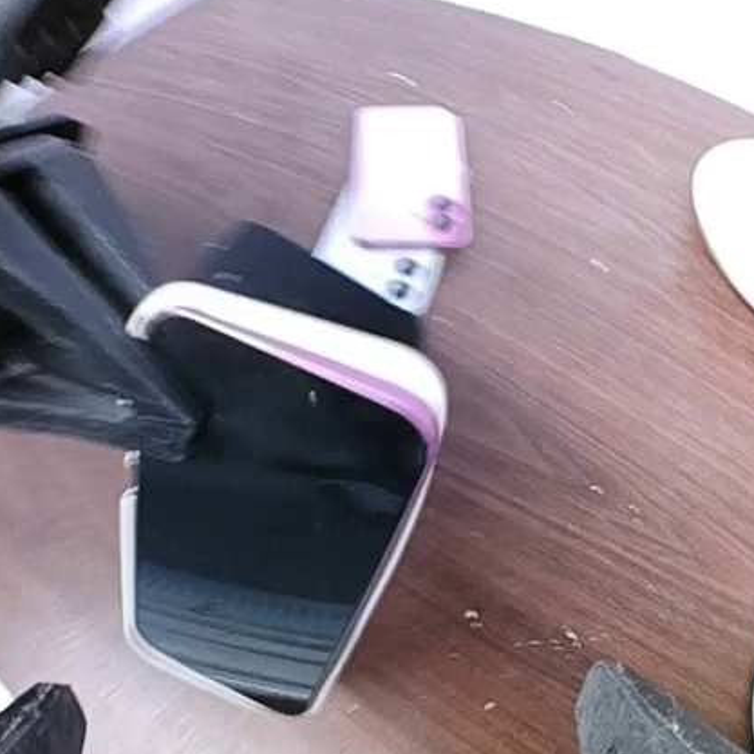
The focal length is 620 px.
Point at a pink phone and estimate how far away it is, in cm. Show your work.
Pixel: (409, 156)
Opposite edges: (351, 177), (469, 177)
Span in the image = 469 - 351 = 118 px
Actual span ≈ 8.0 cm
Depth = focal length · actual span / span in the image = 620 · 8.0 / 118 = 42.0 cm
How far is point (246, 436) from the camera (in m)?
0.143
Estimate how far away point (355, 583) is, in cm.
16.2
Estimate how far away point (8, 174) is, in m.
0.134
